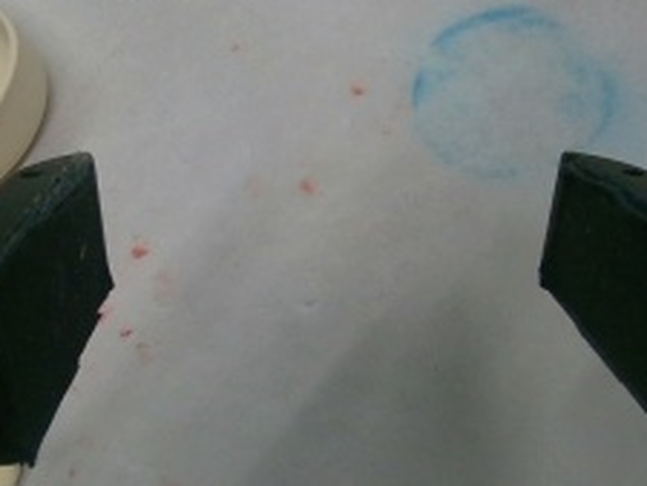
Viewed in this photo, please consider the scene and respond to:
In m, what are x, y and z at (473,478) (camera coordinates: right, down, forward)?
(0.028, 0.044, 0.118)

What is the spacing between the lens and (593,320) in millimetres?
96

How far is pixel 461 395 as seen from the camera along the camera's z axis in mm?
125

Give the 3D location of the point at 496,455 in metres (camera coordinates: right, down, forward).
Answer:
(0.032, 0.040, 0.119)

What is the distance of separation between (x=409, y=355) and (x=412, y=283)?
0.016 m

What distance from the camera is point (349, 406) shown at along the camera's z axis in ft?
0.424

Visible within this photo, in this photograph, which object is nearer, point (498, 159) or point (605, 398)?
point (605, 398)

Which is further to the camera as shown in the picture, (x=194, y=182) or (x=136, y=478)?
(x=194, y=182)

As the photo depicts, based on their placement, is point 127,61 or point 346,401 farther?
point 127,61

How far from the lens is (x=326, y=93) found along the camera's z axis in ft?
0.537

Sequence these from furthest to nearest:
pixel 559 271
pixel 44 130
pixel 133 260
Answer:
pixel 44 130 > pixel 133 260 > pixel 559 271

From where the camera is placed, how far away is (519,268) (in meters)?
0.132

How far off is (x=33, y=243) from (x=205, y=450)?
7.0cm

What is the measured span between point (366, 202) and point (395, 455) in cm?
5.7

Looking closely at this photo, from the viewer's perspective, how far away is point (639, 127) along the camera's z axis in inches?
5.45

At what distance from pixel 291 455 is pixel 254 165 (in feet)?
0.236

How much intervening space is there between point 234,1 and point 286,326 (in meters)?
0.105

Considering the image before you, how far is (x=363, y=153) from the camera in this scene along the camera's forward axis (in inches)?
6.04

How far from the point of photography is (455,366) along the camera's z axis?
5.02 inches

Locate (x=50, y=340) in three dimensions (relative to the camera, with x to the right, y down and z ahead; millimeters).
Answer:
(-38, 13, 84)

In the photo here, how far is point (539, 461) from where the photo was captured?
11.7 centimetres

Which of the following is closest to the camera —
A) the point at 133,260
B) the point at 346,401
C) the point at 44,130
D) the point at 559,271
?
the point at 559,271

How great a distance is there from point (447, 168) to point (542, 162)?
0.068 feet
